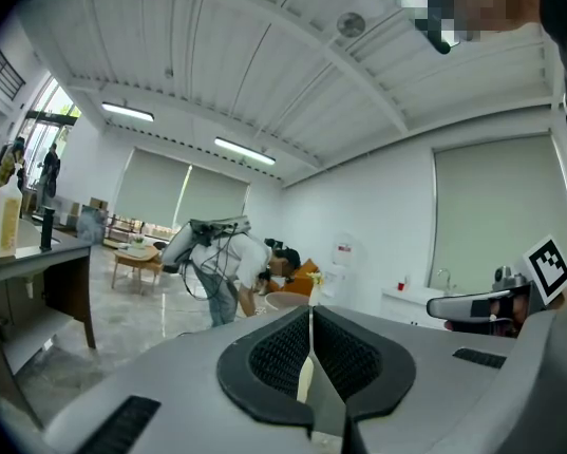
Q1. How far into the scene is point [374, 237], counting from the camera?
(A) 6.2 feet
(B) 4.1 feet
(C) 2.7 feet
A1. A

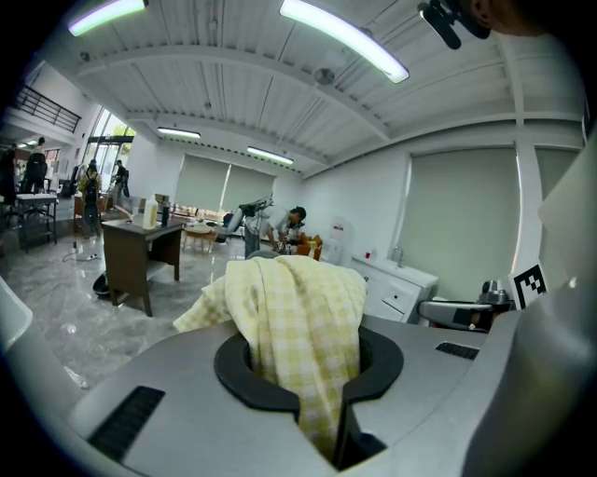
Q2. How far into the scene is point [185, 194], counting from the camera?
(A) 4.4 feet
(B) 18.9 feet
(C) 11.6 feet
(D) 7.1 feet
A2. C

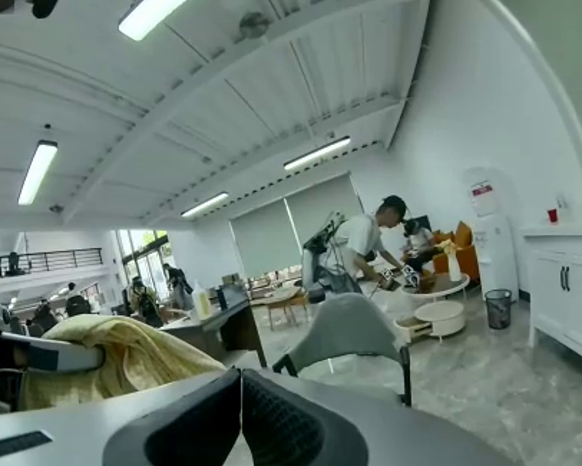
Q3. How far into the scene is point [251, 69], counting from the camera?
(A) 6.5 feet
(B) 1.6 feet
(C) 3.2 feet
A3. A

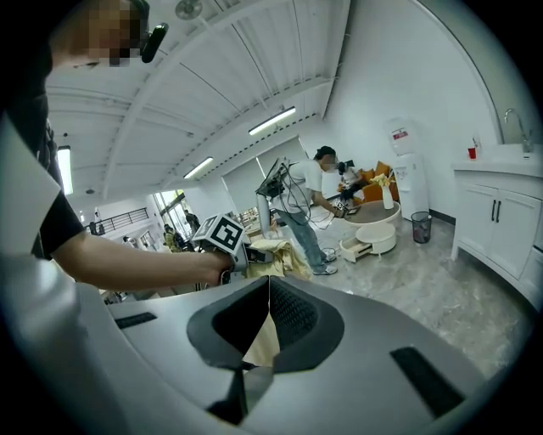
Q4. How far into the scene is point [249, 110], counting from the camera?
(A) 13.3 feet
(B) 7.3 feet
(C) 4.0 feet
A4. B

